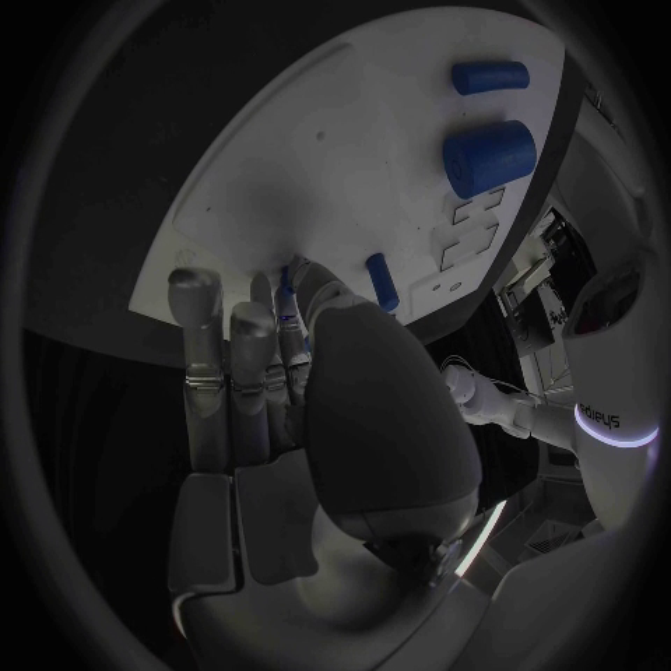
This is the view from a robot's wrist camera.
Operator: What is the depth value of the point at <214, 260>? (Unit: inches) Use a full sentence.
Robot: The photo places the point at <214, 260> at a depth of 4.7 inches.
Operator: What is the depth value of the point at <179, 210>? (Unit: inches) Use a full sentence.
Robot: The photo places the point at <179, 210> at a depth of 2.7 inches.
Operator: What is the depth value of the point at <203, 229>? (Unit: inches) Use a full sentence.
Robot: The photo places the point at <203, 229> at a depth of 3.3 inches.
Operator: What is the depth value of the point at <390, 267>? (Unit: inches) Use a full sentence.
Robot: The photo places the point at <390, 267> at a depth of 6.5 inches.
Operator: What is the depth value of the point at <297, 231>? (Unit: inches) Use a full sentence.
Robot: The photo places the point at <297, 231> at a depth of 4.2 inches.
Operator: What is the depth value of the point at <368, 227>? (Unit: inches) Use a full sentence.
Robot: The photo places the point at <368, 227> at a depth of 4.7 inches.
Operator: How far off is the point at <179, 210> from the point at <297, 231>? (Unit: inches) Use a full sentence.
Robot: In the real scene, the point at <297, 231> and the point at <179, 210> are separated by 2.7 inches, point to point.
